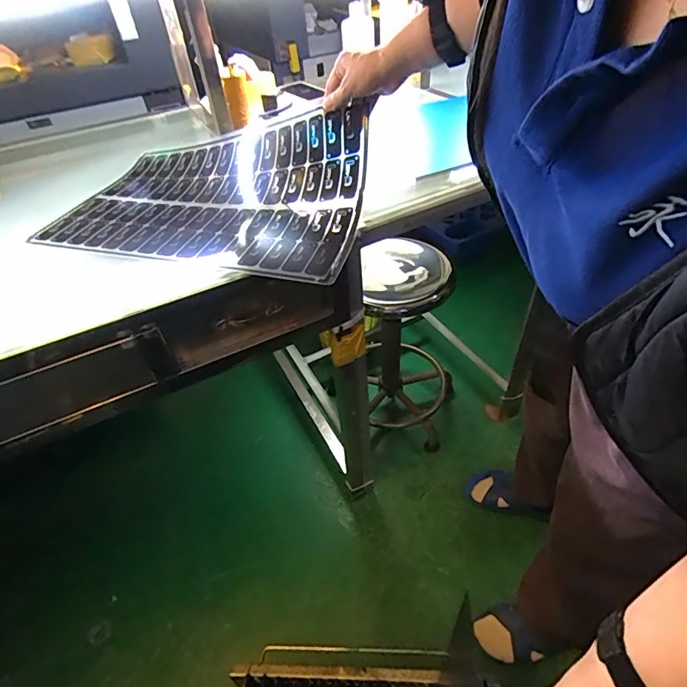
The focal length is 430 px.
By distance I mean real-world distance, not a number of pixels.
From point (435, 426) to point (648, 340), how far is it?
114.3 cm

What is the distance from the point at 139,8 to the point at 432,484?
84.01 inches

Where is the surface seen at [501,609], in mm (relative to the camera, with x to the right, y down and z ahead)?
(332, 560, 914)

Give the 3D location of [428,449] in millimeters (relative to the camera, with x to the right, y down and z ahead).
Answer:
(246, 308, 1263)

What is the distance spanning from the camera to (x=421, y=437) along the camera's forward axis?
128.9 centimetres

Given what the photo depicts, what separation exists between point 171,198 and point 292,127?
0.236m

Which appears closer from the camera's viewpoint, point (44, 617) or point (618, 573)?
point (618, 573)

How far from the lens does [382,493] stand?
1.141 metres

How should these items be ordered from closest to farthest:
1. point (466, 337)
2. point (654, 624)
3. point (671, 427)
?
point (671, 427)
point (654, 624)
point (466, 337)

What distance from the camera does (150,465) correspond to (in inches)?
45.20

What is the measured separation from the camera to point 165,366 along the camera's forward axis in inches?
23.35

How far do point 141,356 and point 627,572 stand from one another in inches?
25.46

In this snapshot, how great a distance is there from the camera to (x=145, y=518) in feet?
3.653

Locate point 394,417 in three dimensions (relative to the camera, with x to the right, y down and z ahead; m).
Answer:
(0.152, 0.221, 1.306)

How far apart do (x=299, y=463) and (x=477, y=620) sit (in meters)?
0.596

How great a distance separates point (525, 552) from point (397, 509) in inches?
12.33

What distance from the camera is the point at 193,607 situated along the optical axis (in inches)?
39.62

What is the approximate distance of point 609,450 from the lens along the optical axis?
1.582 ft

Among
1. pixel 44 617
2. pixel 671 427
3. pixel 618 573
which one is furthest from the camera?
pixel 44 617

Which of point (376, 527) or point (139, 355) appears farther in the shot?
point (376, 527)

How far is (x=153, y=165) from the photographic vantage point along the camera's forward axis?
32.28 inches

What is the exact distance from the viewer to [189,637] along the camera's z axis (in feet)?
3.181

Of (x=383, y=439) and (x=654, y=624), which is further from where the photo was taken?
(x=383, y=439)
